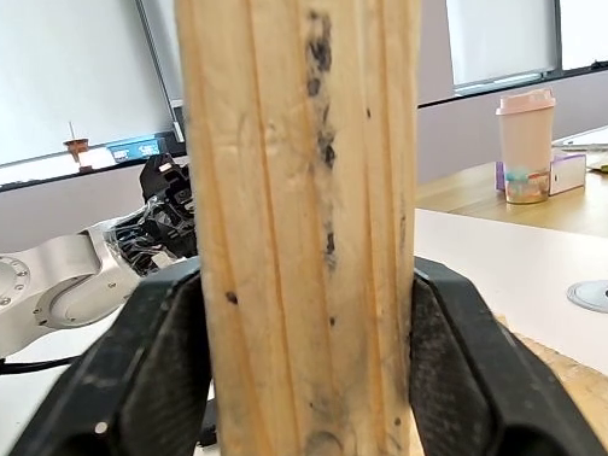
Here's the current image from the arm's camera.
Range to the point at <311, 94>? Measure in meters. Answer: 0.063 meters.
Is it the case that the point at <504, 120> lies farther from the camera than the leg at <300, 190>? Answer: Yes.
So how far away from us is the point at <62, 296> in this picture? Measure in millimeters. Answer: 265 millimeters.
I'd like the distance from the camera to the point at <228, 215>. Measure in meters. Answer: 0.063 meters.
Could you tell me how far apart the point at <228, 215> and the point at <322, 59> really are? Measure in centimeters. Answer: 3.0 centimeters.
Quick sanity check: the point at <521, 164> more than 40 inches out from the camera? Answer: No.
